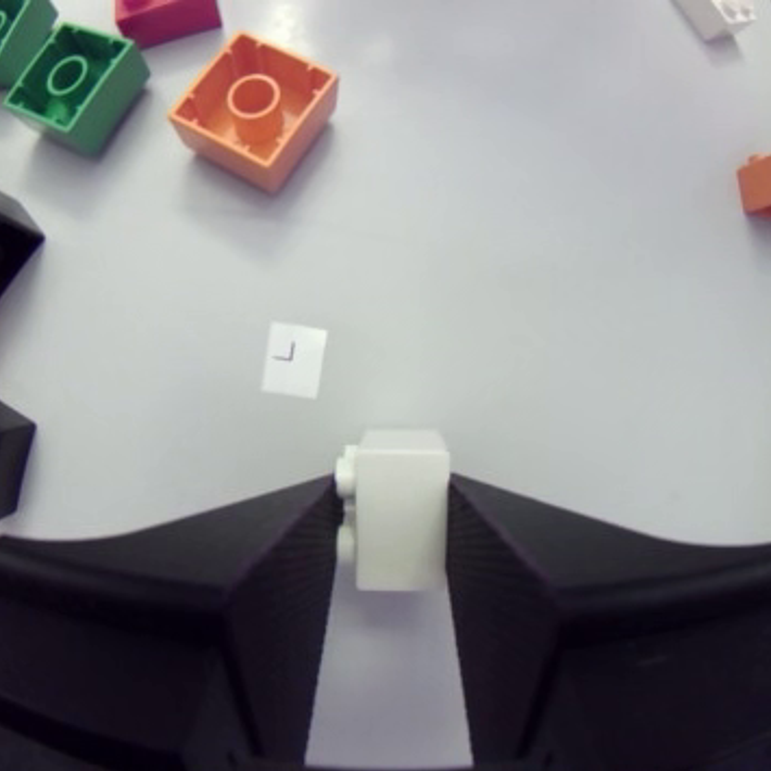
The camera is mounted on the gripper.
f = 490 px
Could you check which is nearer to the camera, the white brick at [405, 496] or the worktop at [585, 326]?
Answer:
The white brick
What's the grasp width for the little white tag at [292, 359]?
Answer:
~1.5cm
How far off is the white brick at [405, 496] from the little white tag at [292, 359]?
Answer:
~5.3cm
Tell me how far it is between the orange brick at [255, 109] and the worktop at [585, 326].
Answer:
~11.3cm
